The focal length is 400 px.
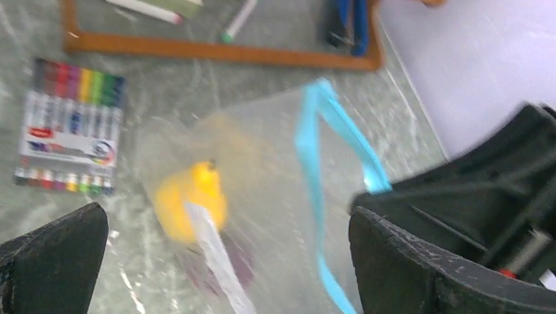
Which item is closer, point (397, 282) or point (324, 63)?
point (397, 282)

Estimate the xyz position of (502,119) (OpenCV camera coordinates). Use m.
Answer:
(0.387, -0.065, 0.729)

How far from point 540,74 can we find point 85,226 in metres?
0.732

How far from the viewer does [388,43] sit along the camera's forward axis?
0.776m

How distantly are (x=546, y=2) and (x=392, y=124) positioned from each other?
27.5 centimetres

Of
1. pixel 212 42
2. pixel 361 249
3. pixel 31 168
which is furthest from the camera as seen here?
pixel 212 42

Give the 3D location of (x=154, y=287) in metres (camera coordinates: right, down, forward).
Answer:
(-0.136, 0.144, 0.429)

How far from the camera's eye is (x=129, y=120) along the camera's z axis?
1.509 ft

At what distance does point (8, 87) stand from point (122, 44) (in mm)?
131

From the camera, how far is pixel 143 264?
16.87 inches

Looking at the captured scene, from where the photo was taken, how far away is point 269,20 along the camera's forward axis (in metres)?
0.616

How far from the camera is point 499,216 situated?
0.237 meters

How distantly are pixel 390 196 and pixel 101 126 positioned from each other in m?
0.326

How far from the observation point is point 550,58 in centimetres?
64.6

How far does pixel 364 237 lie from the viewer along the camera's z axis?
131 mm

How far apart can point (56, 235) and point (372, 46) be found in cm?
65.1

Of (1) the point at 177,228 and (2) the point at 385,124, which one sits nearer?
(1) the point at 177,228

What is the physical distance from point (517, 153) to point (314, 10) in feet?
1.687

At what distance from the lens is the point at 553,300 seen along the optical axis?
7.0cm

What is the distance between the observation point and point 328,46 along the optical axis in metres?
0.661

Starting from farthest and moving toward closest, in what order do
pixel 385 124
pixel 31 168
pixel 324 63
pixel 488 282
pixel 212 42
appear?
pixel 385 124 > pixel 324 63 > pixel 212 42 > pixel 31 168 > pixel 488 282

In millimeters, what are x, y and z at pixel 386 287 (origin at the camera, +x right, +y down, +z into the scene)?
(29, 35, 111)

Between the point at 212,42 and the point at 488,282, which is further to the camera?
the point at 212,42
